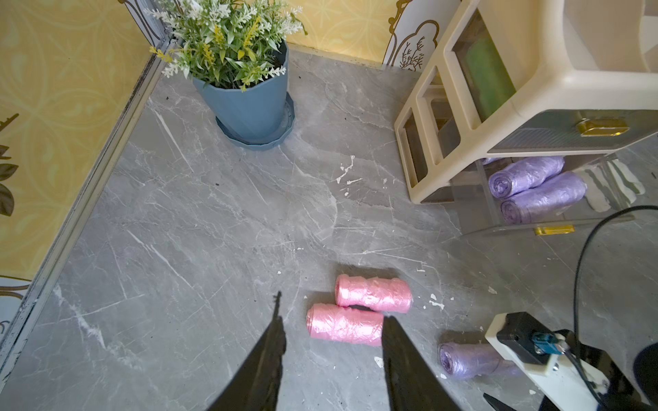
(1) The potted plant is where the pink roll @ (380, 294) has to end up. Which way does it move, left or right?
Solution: left
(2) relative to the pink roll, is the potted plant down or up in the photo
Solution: up
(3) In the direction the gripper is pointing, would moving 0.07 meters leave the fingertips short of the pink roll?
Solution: yes
